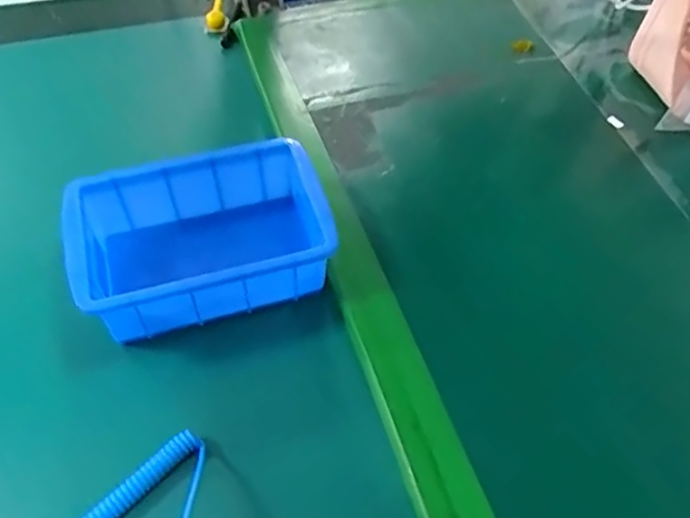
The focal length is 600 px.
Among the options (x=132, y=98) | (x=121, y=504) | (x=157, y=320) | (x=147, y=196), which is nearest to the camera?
(x=121, y=504)

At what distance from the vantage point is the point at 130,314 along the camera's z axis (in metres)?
0.324

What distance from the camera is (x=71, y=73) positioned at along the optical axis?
1.872ft

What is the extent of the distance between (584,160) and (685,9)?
14.1 cm

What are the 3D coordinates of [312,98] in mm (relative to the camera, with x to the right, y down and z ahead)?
(-24, -122, 457)

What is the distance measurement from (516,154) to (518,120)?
0.029 m

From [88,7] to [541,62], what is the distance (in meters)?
0.371

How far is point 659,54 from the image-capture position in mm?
442

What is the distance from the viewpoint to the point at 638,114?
0.465 m

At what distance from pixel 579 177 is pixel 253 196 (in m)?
0.283

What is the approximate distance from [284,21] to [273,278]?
26.9 centimetres

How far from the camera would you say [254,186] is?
0.401 meters

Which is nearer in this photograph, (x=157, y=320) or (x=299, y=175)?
(x=157, y=320)

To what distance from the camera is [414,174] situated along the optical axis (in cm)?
49.5

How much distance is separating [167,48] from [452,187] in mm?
294

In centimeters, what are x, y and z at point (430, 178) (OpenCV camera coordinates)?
(7.2, -6.7, 50.5)

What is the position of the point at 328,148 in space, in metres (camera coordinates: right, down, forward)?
(-0.012, -0.081, 0.440)

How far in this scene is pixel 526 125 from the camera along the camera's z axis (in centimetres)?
52.4

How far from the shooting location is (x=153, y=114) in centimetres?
72.2

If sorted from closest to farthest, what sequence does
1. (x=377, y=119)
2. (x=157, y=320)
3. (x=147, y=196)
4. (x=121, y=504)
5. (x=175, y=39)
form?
1. (x=121, y=504)
2. (x=157, y=320)
3. (x=147, y=196)
4. (x=377, y=119)
5. (x=175, y=39)

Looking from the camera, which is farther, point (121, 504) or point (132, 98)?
point (132, 98)

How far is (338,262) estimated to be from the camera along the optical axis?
15.08 inches

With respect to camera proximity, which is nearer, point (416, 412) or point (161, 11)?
point (416, 412)
